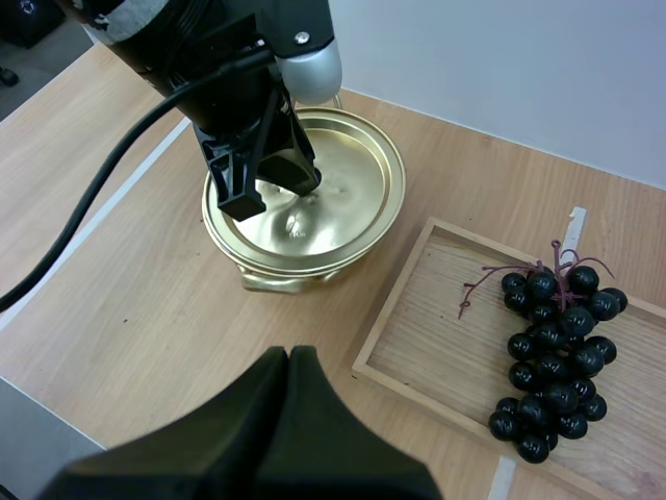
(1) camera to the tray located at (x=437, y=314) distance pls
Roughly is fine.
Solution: About 14 inches
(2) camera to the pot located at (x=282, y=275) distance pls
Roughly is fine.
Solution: About 11 inches
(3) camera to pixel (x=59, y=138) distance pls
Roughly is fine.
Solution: About 19 inches
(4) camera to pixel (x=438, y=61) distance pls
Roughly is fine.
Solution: About 16 inches
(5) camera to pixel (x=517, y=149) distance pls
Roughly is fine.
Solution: About 17 inches
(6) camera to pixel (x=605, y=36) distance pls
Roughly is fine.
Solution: About 13 inches
